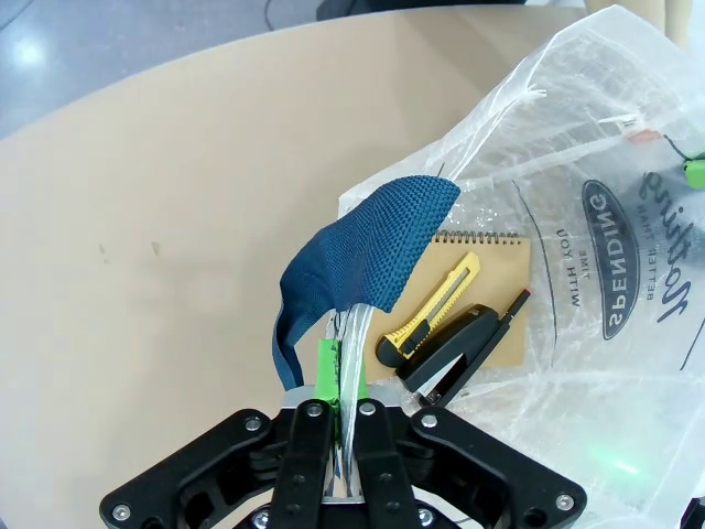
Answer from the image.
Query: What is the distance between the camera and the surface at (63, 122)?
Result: approximately 35.5 centimeters
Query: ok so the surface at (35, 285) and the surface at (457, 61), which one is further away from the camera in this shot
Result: the surface at (457, 61)
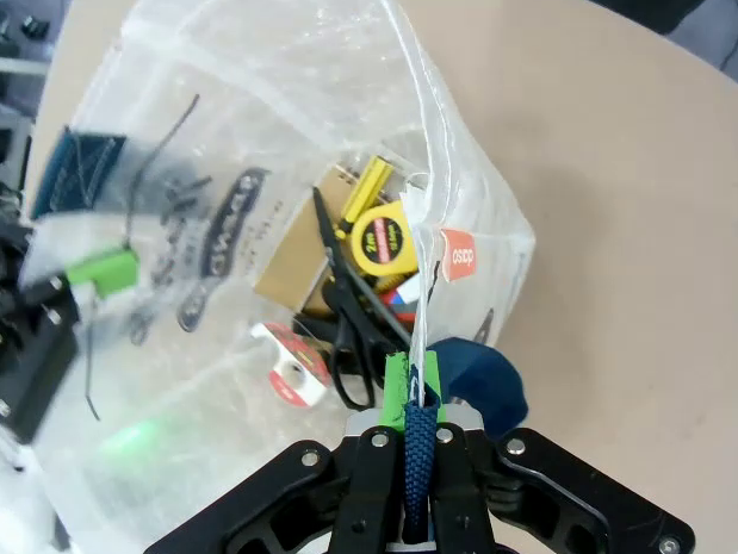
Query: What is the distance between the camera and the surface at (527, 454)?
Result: approximately 9.2 centimeters
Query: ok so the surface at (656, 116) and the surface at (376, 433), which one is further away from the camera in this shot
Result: the surface at (656, 116)
